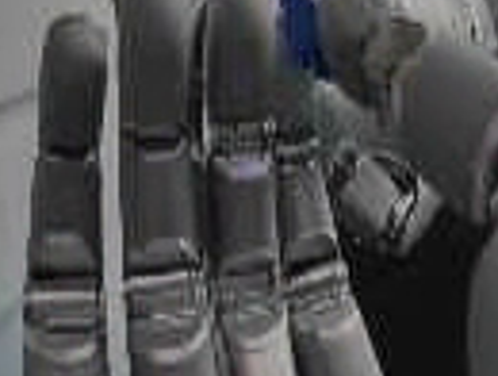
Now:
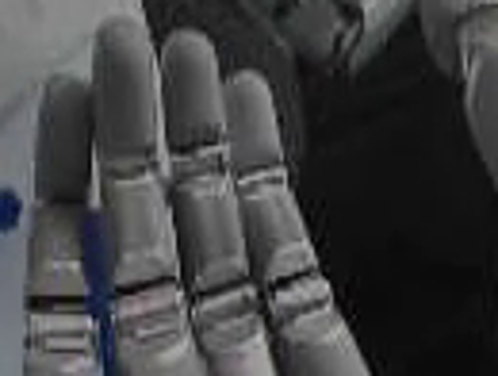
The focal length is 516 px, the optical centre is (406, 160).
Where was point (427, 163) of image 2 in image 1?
[436, 330]
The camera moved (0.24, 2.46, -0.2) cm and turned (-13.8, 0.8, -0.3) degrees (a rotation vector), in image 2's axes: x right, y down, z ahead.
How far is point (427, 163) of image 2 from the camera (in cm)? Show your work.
Match in image 1: (436, 330)
Lens distortion: too large to triangulate
Depth ≈ 134.2 cm
